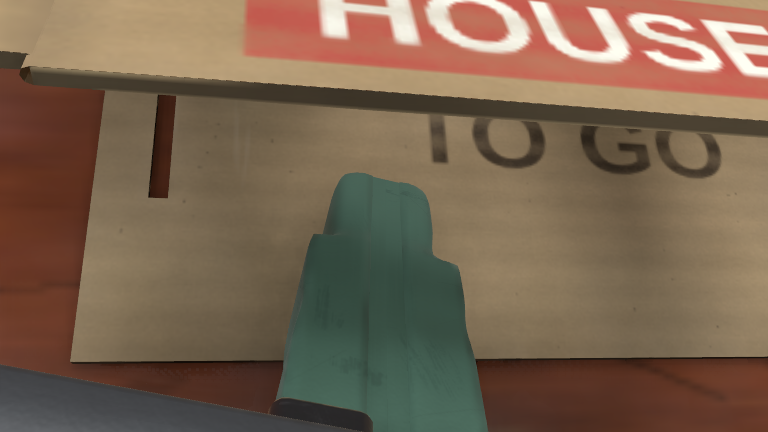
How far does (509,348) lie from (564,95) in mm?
96

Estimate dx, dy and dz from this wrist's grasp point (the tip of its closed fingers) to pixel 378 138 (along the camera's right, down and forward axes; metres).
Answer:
(0.001, -0.020, 0.017)

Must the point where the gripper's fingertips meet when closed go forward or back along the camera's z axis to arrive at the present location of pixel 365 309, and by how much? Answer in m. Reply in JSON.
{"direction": "back", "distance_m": 0.049}

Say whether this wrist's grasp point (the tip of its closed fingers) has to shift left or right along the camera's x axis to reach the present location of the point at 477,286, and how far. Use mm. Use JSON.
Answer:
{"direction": "right", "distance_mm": 24}

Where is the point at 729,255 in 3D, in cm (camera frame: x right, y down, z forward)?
(9.1, 1.0, 17.8)

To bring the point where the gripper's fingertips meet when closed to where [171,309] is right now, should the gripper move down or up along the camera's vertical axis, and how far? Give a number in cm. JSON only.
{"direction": "down", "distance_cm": 2.0}

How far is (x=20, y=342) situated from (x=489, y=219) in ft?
0.352

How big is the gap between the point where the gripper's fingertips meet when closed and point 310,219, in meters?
0.016

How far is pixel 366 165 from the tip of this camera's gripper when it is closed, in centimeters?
1.8

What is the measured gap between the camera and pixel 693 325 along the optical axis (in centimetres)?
16.8

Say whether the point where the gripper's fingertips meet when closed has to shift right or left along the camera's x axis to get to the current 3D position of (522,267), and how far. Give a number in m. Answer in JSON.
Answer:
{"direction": "right", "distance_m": 0.036}

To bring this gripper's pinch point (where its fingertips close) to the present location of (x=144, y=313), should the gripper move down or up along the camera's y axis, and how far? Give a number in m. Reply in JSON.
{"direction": "down", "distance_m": 0.020}

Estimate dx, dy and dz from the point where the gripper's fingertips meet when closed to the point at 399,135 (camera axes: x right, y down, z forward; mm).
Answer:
(6, -20, 19)

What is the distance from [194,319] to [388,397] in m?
0.068

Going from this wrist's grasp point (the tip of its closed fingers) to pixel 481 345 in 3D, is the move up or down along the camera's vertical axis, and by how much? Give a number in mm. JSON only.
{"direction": "down", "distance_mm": 30}

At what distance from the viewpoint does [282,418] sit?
65mm

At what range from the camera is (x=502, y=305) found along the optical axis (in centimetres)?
15.9

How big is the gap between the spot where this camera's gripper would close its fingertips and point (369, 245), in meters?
0.033

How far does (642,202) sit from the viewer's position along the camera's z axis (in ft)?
0.587

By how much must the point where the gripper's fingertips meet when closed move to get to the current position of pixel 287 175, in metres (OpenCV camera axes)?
(-0.021, -0.010, 0.008)
